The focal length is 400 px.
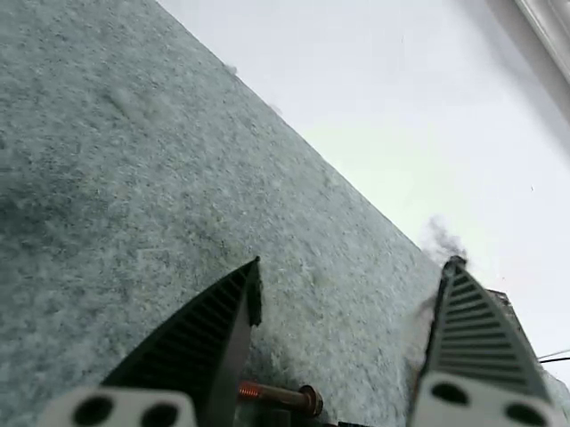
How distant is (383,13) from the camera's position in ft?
1.28

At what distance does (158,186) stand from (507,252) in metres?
0.49

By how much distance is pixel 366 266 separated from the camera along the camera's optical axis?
426 mm

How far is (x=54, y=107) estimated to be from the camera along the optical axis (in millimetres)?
245

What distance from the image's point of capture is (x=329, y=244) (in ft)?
1.30

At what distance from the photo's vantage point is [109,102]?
0.28 meters

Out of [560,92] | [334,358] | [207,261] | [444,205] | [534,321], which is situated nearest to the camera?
[207,261]

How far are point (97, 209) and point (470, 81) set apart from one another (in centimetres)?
38.0

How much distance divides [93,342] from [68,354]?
0.040ft

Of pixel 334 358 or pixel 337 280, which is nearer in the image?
pixel 334 358

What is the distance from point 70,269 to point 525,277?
1.962 ft

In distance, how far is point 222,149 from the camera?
35.1 centimetres

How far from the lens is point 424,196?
51.5 centimetres

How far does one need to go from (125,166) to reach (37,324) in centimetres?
11.6

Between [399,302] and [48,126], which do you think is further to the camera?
[399,302]

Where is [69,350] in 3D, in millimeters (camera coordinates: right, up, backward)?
(-94, -60, -176)

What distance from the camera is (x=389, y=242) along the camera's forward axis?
19.88 inches

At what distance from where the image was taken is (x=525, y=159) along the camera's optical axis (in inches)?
18.33

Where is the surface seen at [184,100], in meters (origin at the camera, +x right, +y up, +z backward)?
(-0.087, 0.098, -0.350)

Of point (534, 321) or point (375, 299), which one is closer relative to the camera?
point (375, 299)

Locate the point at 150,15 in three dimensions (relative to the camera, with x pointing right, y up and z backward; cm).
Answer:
(-12.9, 19.0, -38.6)

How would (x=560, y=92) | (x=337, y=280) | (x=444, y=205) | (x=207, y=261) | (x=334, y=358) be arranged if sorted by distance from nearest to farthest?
(x=207, y=261) < (x=334, y=358) < (x=337, y=280) < (x=560, y=92) < (x=444, y=205)

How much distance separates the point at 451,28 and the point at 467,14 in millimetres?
16
